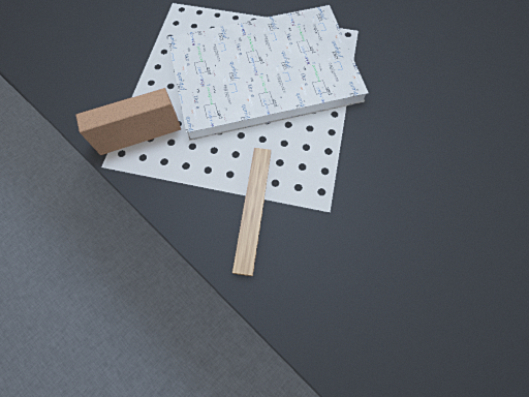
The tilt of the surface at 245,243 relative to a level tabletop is 0 deg.
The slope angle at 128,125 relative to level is 90 deg.
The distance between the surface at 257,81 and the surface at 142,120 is 160 millimeters.
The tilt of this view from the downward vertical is 22 deg.
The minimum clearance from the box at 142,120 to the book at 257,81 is 7 millimeters.
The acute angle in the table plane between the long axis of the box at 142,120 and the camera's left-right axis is 21 deg.
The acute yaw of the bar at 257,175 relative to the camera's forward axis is 10 deg.
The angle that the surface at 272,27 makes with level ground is 0 deg.
